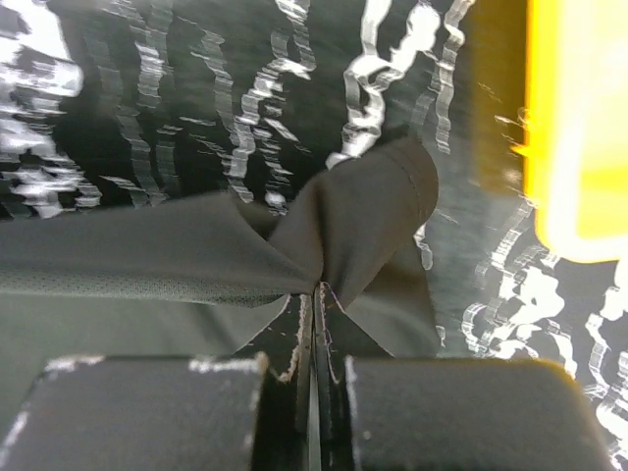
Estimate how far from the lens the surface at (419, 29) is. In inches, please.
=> Approximately 8.4 in.
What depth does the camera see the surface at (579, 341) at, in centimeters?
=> Approximately 28.0 cm.
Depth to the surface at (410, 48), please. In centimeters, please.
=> Approximately 21.6 cm.
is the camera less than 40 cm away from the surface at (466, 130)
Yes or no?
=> Yes.
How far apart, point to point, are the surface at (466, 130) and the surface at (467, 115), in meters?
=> Approximately 0.009 m.
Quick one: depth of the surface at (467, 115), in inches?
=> Approximately 9.0 in.
